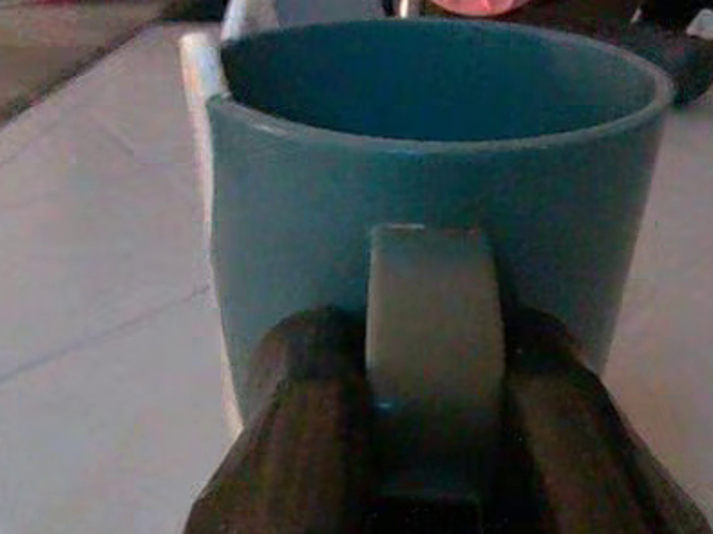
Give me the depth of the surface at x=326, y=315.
87 mm

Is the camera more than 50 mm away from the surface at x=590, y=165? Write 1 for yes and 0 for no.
1

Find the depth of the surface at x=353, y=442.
65 mm

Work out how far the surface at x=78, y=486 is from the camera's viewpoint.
164 mm

